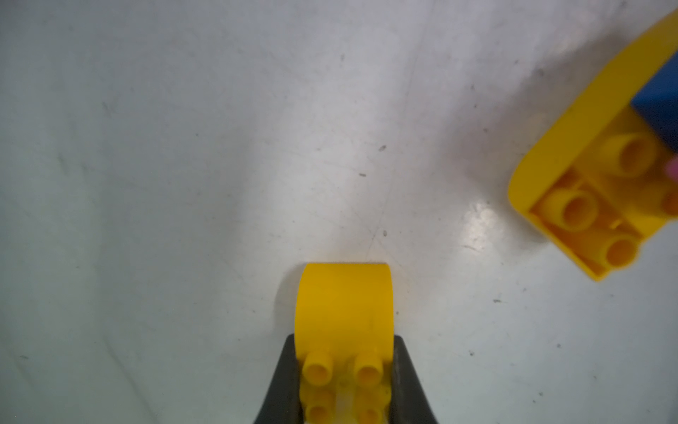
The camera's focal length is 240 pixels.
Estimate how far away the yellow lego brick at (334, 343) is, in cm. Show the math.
True size ~ 3.0 cm
Edge pixels: (295, 343), (393, 343)
Size in the image = 393 - 295 = 98 px
Depth = focal length * true size / size in the image = 240 * 3.0 / 98 = 7.3 cm
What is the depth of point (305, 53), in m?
0.07
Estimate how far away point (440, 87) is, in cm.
7.0
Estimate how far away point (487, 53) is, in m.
0.07
